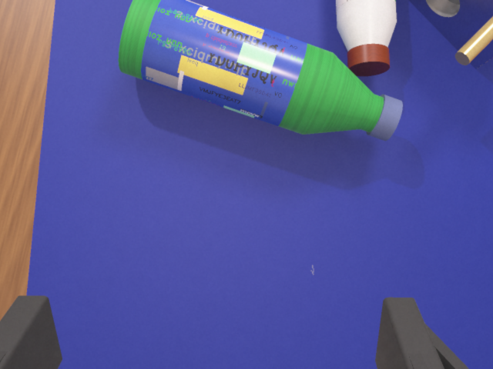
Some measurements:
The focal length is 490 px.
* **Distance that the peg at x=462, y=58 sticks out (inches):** 1.8
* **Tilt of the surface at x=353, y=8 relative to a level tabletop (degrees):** 43
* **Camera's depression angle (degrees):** 80
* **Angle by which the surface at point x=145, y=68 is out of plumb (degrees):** 24
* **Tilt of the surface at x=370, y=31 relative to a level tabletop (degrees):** 24
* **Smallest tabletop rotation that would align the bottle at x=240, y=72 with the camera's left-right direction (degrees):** 18
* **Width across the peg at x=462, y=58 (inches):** 0.4
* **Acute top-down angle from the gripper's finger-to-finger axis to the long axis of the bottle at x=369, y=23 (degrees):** 89
